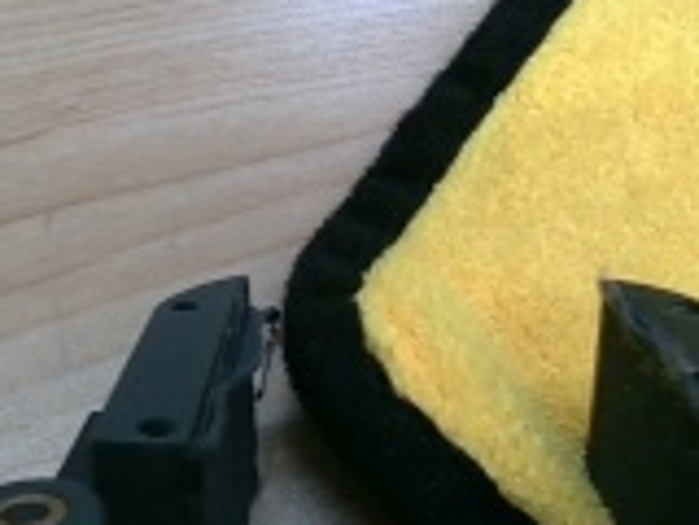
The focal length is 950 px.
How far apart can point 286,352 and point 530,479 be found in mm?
30

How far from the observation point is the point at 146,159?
0.450 ft

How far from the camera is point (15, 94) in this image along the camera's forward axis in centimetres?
14.3

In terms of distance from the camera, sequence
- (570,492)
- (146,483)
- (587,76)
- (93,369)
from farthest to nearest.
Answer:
1. (587,76)
2. (93,369)
3. (570,492)
4. (146,483)

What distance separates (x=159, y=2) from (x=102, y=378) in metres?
0.067

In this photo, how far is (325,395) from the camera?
0.106m

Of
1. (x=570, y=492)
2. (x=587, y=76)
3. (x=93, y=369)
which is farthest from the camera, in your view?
(x=587, y=76)

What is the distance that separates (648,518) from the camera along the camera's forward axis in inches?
3.28

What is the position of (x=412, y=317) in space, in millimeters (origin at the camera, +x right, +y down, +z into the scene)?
(7, 6, 106)

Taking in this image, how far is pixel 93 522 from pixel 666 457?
48 millimetres

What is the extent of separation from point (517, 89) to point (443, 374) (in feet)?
0.194

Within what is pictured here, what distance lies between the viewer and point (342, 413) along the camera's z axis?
4.31 inches

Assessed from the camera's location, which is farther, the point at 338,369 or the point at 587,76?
the point at 587,76

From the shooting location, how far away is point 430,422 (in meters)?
0.100

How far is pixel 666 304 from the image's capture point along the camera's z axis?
0.092m

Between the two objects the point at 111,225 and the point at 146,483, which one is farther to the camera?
the point at 111,225

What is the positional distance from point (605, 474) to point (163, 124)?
82 millimetres

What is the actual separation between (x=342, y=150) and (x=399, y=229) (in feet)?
0.070

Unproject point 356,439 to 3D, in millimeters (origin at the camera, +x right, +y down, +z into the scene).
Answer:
(1, 21, 109)

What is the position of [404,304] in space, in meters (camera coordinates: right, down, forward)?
(0.006, 0.005, 0.107)

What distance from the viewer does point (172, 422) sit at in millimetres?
72

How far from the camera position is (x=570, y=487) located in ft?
0.311

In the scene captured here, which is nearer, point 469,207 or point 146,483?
point 146,483
